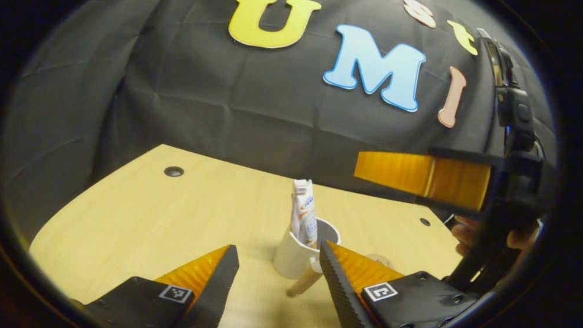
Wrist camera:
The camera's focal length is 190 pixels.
What's the length of the vector from the wooden handle at [302, 283] to the white cup at [292, 253]? [cm]
=> 5.6 cm.
From the camera, how far is the wooden desk at [162, 221]? [cm]
=> 29.4 cm.
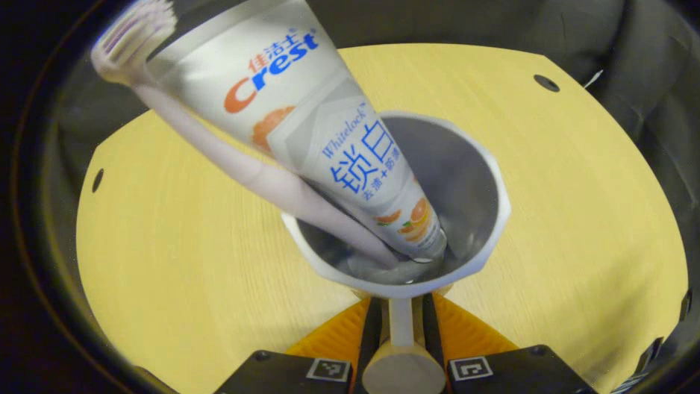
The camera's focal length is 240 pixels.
What's the length of the vector from the spot at pixel [307, 254] to the spot at pixel [530, 272]? [cm]
=> 17.2 cm.
From the camera, how far is the spot at pixel [530, 272]? [cm]
=> 13.9 cm.
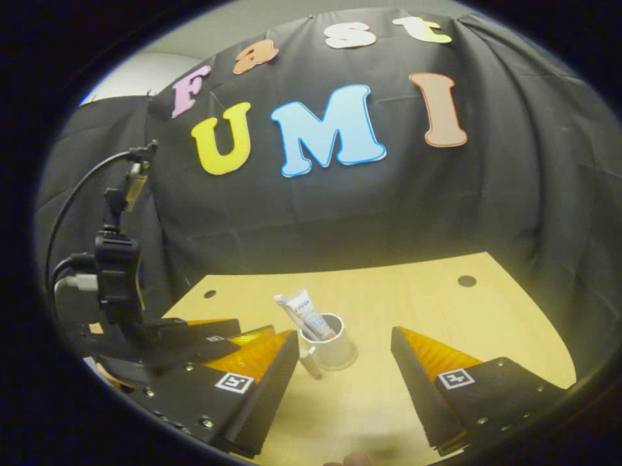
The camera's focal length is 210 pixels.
What's the length of the vector from the cup at [332, 346] to the spot at pixel [402, 358]? [cm]
=> 23.7 cm.
From the camera, how far is the cup at [332, 346]? [cm]
=> 30.3 cm.
